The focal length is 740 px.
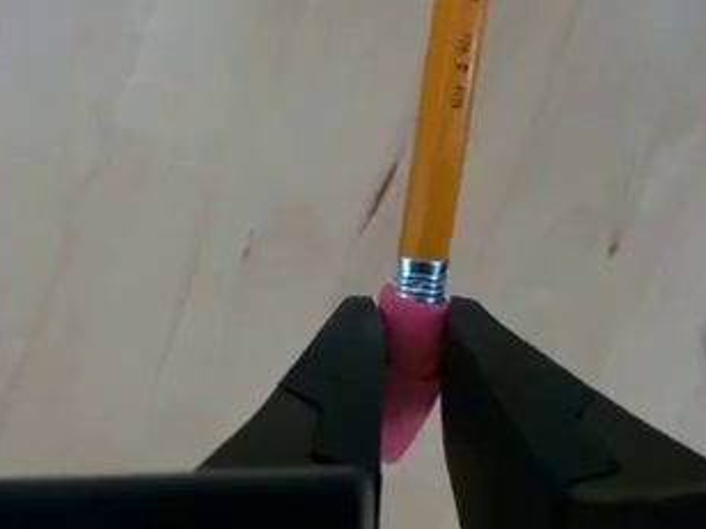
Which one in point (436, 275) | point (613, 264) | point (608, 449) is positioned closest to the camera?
point (608, 449)

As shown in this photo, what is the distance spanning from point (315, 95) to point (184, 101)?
4.6 cm

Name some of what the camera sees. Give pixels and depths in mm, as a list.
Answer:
- shaft (445, 51): 94 mm

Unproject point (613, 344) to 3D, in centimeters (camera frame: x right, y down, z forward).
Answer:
(9.7, 3.0, 28.0)

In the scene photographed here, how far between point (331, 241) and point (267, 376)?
2.12 inches

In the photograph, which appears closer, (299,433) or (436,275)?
(299,433)

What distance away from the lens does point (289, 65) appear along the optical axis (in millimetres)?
259

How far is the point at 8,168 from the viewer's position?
0.836ft

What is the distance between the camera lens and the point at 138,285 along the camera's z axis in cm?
26.3

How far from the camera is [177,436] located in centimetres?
27.0

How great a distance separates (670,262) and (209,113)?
0.179 m

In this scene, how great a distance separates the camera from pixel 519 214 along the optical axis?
272mm

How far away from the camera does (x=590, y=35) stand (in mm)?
268

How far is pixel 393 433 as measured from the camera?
103 millimetres

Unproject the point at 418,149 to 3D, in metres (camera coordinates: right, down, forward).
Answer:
(0.009, -0.015, 0.099)

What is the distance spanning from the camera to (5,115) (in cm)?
25.3

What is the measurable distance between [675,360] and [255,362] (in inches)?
6.20

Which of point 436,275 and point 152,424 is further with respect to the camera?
point 152,424
